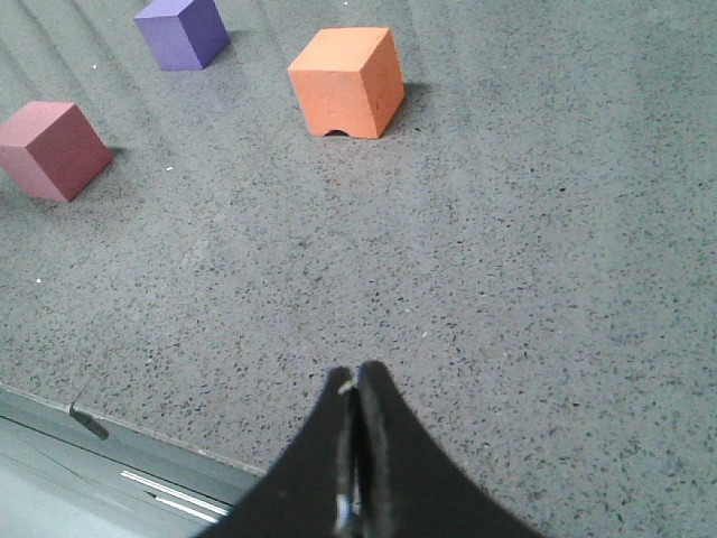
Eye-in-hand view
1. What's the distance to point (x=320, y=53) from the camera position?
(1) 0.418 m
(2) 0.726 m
1
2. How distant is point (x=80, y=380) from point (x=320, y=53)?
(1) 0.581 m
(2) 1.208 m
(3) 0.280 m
3
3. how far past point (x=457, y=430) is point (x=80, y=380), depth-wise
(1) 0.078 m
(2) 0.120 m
1
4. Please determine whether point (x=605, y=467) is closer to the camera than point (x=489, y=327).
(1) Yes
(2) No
1
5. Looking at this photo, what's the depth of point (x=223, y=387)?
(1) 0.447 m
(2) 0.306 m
2
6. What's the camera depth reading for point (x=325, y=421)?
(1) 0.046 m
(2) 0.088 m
2
